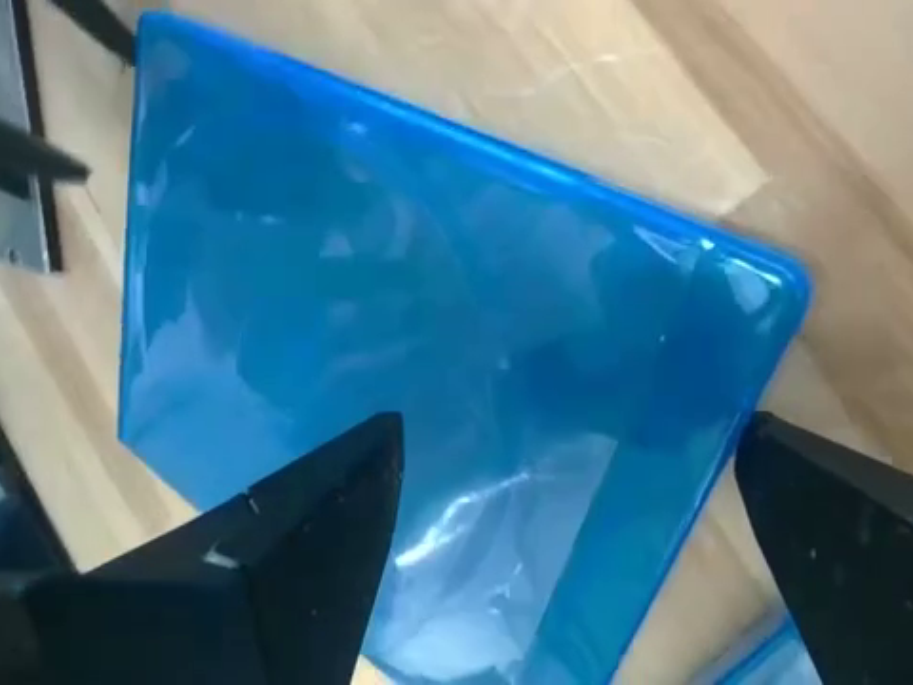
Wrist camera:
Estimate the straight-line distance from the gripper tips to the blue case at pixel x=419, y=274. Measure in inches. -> 2.0 inches
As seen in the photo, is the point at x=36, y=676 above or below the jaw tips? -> below
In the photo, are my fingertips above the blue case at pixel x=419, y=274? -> no
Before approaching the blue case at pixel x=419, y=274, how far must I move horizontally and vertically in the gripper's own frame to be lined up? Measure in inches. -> left 1.3 inches, then up 0.9 inches
